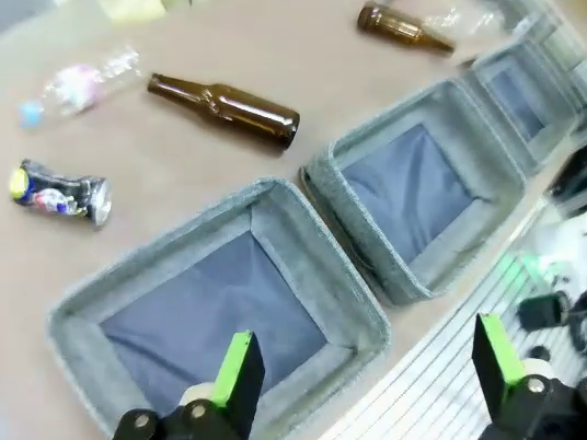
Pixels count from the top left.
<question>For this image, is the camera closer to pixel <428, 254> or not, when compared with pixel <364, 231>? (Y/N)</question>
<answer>N</answer>
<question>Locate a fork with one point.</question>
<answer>I can't tell, because I don't see any fork.</answer>
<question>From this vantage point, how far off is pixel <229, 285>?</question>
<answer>0.433 m</answer>
